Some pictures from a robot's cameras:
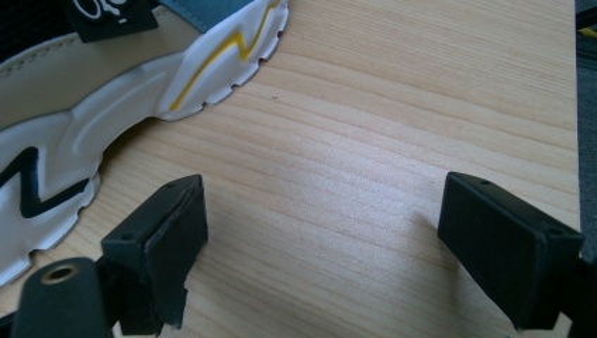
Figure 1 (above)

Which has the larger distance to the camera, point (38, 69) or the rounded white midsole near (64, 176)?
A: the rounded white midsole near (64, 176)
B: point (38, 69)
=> A
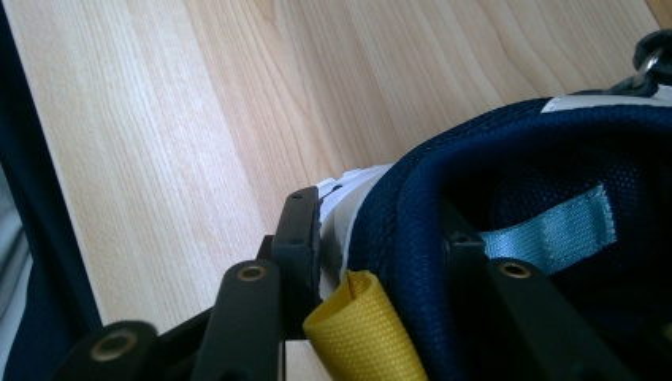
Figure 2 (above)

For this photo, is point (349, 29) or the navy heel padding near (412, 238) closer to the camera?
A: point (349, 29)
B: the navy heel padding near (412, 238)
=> B
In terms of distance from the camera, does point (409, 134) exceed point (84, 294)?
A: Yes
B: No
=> B
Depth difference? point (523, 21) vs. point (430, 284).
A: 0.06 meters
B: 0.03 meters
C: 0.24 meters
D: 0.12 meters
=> D
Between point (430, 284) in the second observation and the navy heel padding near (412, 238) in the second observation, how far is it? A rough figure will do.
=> 0.01 meters
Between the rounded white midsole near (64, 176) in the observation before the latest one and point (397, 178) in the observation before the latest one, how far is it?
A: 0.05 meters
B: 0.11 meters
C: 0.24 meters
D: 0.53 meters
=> B
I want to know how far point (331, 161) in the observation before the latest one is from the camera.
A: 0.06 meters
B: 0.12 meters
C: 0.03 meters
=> B
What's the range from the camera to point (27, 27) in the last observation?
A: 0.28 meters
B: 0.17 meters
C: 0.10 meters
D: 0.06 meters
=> B
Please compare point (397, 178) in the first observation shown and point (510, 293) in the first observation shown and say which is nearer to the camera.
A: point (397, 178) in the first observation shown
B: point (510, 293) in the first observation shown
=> B
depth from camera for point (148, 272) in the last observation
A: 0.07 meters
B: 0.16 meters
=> B
